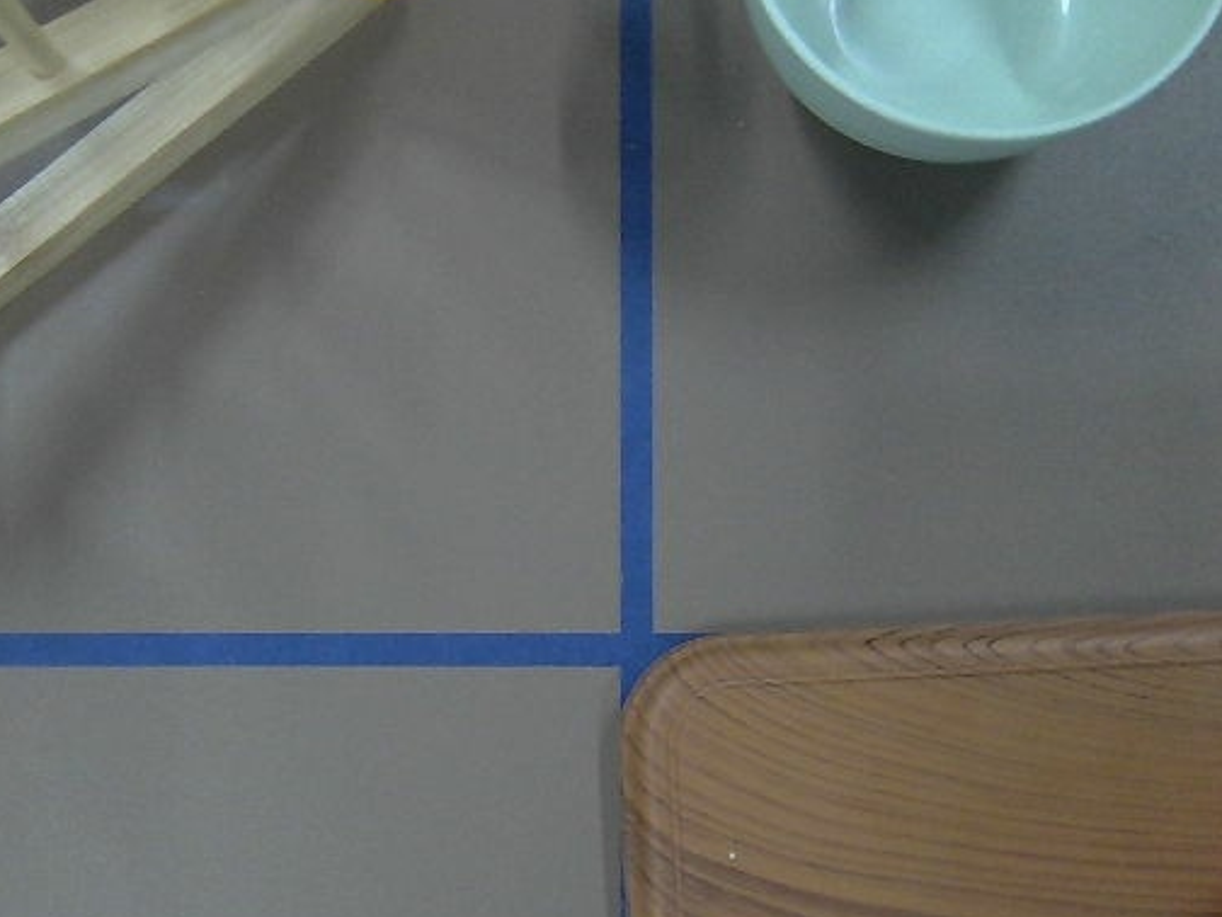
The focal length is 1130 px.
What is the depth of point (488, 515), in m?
0.343
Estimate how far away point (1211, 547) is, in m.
0.336
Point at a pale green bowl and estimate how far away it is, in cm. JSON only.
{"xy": [939, 71], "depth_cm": 34.6}
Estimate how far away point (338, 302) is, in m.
0.350
